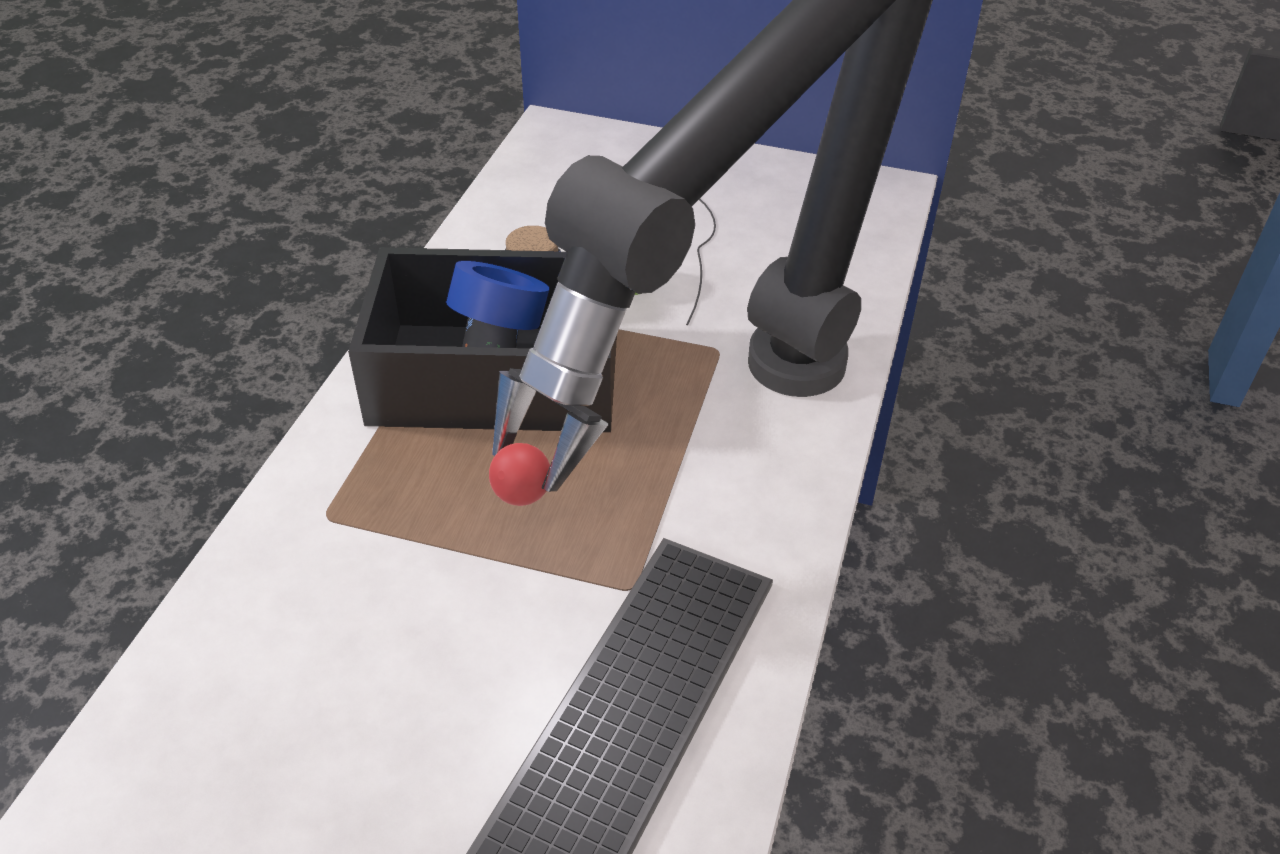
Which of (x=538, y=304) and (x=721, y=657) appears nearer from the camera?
(x=721, y=657)

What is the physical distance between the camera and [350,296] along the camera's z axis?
2865mm

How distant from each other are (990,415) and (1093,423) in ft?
0.715

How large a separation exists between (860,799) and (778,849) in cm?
16.5

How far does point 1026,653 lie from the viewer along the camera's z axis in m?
2.160

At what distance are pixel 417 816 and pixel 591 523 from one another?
1.256ft

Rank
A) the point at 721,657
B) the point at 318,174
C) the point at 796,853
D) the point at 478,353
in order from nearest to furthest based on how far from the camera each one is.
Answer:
1. the point at 721,657
2. the point at 478,353
3. the point at 796,853
4. the point at 318,174

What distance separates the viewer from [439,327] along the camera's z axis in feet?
5.213

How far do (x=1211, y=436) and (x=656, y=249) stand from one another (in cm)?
189.7

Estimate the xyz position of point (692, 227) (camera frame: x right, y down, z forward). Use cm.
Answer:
(4.9, -18.7, 112.7)

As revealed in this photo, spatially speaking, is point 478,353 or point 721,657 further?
point 478,353

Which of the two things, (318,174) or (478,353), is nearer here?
(478,353)

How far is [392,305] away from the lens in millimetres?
1541

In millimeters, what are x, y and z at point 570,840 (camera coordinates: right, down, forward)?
(-62, 368, 1072)

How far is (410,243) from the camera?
9.900ft

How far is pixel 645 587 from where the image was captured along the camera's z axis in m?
1.273

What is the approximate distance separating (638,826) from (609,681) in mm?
154

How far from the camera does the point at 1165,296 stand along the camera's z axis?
2.896 m

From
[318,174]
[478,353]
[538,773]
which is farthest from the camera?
[318,174]

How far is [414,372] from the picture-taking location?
139.6 centimetres

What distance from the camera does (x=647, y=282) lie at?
111.5 centimetres

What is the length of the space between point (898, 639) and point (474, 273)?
1155mm

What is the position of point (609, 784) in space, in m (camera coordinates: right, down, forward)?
(-0.028, 0.331, 1.114)
